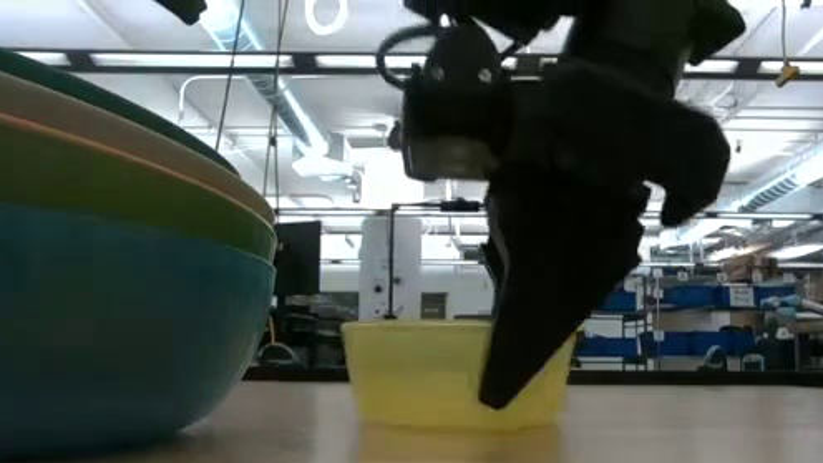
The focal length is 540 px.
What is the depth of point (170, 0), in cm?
40.1
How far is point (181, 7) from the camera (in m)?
0.405
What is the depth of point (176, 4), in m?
0.403
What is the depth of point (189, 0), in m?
0.372
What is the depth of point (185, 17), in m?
0.407
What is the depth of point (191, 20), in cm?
41.0
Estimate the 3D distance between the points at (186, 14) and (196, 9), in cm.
4.0
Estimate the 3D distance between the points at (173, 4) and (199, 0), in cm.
4.3
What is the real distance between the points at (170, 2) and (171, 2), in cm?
0.1
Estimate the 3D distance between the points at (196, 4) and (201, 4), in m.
0.003
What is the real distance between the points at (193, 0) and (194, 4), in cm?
0.2
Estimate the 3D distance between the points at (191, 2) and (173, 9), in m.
0.042
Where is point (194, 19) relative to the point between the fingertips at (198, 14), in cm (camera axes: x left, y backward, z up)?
1.0, -1.4, 0.4
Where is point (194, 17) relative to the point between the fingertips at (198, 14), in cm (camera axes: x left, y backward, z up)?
0.9, -1.4, 0.5
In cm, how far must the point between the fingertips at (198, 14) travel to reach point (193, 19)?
1.8
